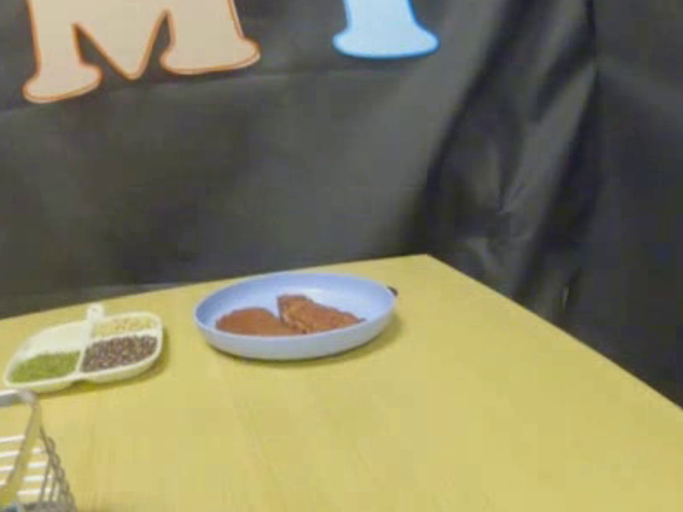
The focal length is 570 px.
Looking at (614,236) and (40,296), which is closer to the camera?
(40,296)

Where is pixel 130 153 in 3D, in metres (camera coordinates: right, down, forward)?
(-0.316, -0.202, 0.845)

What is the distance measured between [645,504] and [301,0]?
0.911 metres

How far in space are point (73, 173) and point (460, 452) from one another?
0.752 m

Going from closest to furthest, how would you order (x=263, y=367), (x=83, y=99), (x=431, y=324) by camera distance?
(x=263, y=367), (x=431, y=324), (x=83, y=99)

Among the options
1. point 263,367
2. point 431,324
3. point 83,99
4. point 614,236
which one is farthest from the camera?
point 614,236

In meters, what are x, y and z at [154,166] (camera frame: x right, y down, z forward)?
(-0.281, -0.173, 0.858)

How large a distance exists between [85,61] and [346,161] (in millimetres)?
455

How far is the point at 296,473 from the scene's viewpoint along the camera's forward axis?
34.1 centimetres

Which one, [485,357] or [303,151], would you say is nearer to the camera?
[485,357]

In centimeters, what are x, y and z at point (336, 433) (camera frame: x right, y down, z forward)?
(-0.2, 14.4, 38.8)

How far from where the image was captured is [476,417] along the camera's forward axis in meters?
0.402

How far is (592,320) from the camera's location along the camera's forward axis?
105.4 centimetres

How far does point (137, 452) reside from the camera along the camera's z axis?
0.366m

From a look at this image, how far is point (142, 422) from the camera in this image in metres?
0.409

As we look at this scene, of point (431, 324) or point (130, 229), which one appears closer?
point (431, 324)

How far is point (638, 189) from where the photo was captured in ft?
3.121

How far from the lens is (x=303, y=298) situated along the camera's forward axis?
2.049 feet

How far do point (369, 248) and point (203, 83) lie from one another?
40.1cm

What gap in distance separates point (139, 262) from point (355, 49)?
541 millimetres

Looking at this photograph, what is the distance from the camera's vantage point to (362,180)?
3.015 ft

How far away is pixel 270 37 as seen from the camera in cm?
86.5

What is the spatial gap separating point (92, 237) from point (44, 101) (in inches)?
11.00
